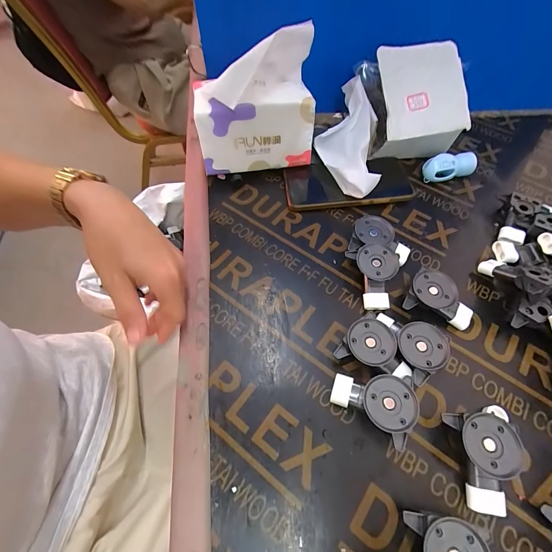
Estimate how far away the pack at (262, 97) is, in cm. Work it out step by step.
Edge pixels: (283, 27), (283, 168)
Real size ≈ 17.5 cm
Size in the image = 168 - 27 = 141 px
Focal length ≈ 290 px
Distance = focal length * real size / size in the image = 290 * 17.5 / 141 = 36.0 cm
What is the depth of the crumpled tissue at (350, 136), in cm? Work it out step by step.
Edge pixels: (354, 76), (361, 198)
Real size ≈ 15.9 cm
Size in the image = sqrt((361 - 354)^2 + (198 - 76)^2) = 122 px
Distance = focal length * real size / size in the image = 290 * 15.9 / 122 = 37.8 cm
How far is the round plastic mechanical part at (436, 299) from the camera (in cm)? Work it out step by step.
Edge pixels: (409, 288), (473, 312)
Real size ≈ 6.9 cm
Size in the image = sqrt((473 - 409)^2 + (312 - 288)^2) = 68 px
Distance = focal length * real size / size in the image = 290 * 6.9 / 68 = 29.4 cm
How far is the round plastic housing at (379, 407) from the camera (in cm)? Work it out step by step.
Edge pixels: (336, 373), (412, 428)
Real size ≈ 7.9 cm
Size in the image = sqrt((412 - 336)^2 + (428 - 373)^2) = 94 px
Distance = focal length * real size / size in the image = 290 * 7.9 / 94 = 24.4 cm
